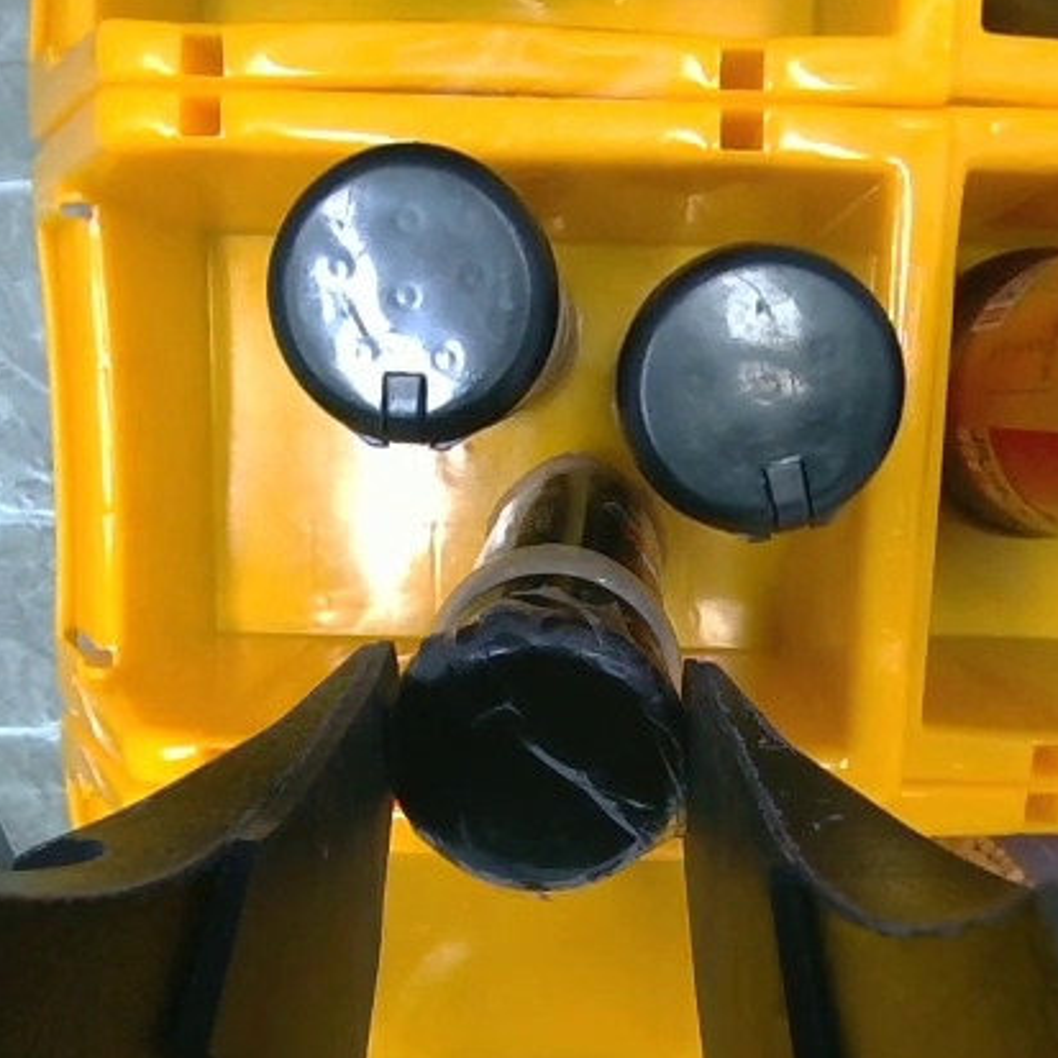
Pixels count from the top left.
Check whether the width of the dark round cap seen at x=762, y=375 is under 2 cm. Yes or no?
No.

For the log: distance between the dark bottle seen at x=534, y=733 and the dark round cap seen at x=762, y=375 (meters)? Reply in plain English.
Taking depth into account, the dark bottle seen at x=534, y=733 and the dark round cap seen at x=762, y=375 are 0.058 m apart.

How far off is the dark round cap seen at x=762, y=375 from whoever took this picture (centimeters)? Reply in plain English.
The camera is separated from the dark round cap seen at x=762, y=375 by 14.0 cm.

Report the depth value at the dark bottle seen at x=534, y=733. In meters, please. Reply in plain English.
The distance between the lens and the dark bottle seen at x=534, y=733 is 0.129 m.

